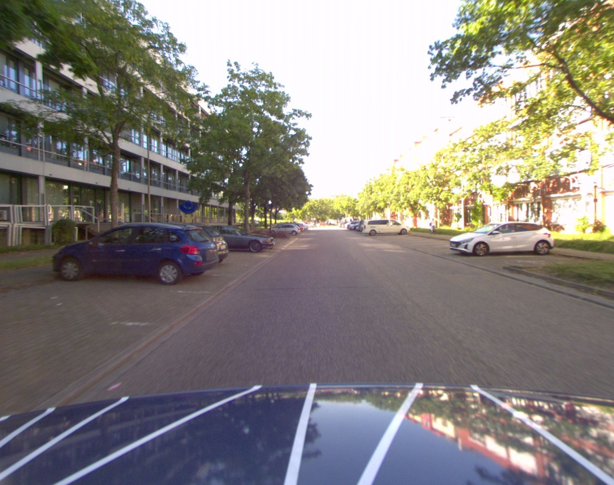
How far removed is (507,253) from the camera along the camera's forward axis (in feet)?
46.8

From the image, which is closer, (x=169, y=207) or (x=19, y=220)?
(x=19, y=220)

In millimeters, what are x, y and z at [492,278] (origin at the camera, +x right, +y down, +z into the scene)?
(5400, 1034, 9019)

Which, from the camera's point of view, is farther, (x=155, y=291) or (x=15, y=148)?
(x=15, y=148)

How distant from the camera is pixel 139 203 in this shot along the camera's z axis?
32045 mm

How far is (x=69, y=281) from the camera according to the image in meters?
7.95

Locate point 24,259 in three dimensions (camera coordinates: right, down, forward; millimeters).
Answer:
(-10735, 635, 12275)

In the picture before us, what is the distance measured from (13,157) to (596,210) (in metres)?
35.2

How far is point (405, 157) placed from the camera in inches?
2504

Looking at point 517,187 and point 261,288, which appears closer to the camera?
point 261,288

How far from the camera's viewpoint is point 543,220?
975 inches

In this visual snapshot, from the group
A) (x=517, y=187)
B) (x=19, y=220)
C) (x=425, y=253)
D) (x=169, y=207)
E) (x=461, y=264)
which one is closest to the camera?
(x=461, y=264)

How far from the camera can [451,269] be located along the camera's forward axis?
35.0ft

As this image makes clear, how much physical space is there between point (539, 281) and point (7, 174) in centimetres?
2661

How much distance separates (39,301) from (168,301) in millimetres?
2559

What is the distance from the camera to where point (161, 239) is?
7824mm

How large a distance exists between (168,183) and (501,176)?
33460 mm

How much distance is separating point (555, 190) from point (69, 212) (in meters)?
33.6

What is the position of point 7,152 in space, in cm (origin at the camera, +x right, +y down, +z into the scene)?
(-1766, -533, 1867)

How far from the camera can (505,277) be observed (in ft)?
29.4

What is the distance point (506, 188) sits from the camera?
2726cm

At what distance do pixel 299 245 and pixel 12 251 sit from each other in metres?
14.5

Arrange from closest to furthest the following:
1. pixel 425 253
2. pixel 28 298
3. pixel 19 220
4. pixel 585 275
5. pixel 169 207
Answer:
1. pixel 28 298
2. pixel 585 275
3. pixel 425 253
4. pixel 19 220
5. pixel 169 207
